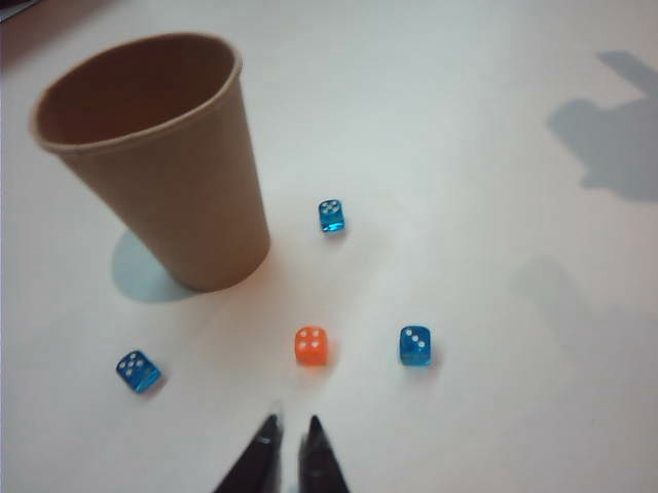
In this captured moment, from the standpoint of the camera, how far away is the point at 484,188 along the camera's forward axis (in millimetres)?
241

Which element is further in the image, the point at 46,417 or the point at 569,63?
the point at 569,63

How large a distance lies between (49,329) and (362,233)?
15.4 cm

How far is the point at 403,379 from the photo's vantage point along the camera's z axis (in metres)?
0.181

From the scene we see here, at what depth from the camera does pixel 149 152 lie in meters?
0.151

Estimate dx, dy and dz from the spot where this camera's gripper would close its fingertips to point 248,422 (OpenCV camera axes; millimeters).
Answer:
(-25, 28, 83)

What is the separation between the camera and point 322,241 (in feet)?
0.761

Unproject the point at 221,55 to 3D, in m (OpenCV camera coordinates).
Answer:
(-0.046, -0.075, 0.184)

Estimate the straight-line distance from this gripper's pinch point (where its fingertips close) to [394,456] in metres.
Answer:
0.082

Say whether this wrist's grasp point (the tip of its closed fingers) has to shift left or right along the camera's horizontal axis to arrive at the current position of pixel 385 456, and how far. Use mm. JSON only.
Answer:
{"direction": "right", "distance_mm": 26}

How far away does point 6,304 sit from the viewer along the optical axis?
232 mm

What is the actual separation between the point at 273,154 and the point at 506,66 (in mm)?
166

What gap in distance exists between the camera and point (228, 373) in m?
0.192

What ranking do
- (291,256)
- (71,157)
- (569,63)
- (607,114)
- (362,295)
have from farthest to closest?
1. (569,63)
2. (607,114)
3. (291,256)
4. (362,295)
5. (71,157)

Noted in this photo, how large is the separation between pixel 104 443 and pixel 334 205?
13.9 cm

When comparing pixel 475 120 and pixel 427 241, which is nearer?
pixel 427 241

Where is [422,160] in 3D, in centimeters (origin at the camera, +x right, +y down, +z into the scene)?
(4.7, -4.9, 26.1)

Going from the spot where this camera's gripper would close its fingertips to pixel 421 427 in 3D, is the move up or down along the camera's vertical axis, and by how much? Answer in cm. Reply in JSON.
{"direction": "down", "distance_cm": 2.7}

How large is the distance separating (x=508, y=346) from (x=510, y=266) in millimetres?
40

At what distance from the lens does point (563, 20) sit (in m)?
0.340

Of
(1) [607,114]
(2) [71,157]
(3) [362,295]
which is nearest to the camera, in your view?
(2) [71,157]

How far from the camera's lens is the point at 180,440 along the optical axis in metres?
0.177

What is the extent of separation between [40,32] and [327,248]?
42.0 cm

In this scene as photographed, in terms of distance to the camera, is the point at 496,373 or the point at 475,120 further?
the point at 475,120

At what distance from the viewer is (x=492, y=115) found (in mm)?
279

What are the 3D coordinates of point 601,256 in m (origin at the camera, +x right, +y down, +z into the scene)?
(0.115, 0.004, 0.205)

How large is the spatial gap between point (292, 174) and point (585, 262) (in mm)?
157
